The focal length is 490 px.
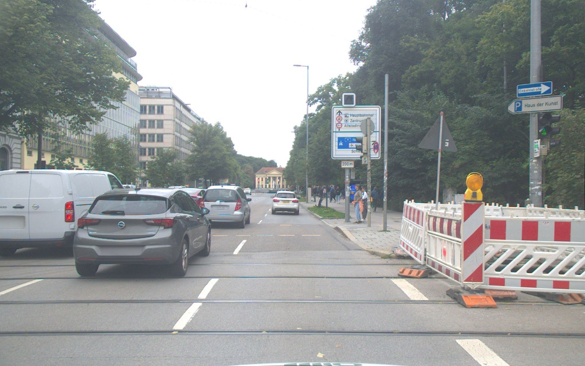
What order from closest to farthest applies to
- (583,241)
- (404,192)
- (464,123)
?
1. (583,241)
2. (464,123)
3. (404,192)

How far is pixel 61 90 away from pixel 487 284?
1079 inches

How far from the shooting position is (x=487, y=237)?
6.61 metres

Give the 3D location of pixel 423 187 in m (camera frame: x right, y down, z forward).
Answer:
(7.21, 0.39, 28.23)

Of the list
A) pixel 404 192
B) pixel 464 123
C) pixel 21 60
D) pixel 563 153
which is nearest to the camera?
pixel 563 153

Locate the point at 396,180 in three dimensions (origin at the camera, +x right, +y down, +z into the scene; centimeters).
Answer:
(626, 2, 3116)

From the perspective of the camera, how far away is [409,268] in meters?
8.54

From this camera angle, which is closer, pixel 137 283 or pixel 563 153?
pixel 137 283

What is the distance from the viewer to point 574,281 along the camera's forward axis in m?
6.42

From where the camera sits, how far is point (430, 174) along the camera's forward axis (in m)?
26.5

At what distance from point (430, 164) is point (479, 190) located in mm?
3011

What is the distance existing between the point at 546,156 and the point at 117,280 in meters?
14.8

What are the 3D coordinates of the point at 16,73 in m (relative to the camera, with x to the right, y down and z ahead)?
(-11.98, -4.35, 21.00)

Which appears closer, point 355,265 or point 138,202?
point 138,202

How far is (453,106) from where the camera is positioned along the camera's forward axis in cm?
2784

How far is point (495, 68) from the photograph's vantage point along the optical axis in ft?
93.3

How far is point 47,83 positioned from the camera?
28.9 m

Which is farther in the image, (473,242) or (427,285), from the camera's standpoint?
(427,285)

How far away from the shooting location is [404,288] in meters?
7.26

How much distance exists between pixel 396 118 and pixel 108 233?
25.5m

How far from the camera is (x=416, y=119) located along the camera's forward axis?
98.8ft

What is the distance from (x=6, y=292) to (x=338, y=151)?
17926 millimetres

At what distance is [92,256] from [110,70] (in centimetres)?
2547
